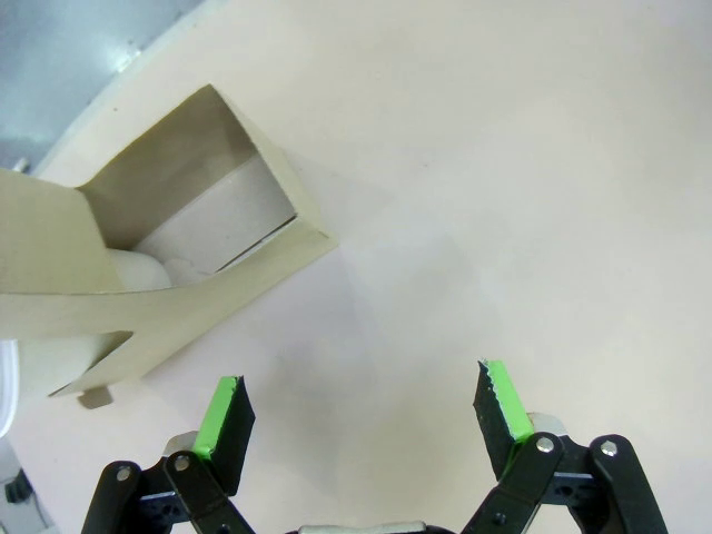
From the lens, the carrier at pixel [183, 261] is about 25.9 centimetres away.
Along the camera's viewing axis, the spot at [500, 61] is 24.1 centimetres out.
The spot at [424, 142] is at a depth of 24.4 centimetres.
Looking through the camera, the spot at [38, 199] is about 13.5 centimetres away.
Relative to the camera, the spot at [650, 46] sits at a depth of 22.5 centimetres.
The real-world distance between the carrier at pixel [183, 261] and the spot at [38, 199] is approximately 12.8 centimetres.
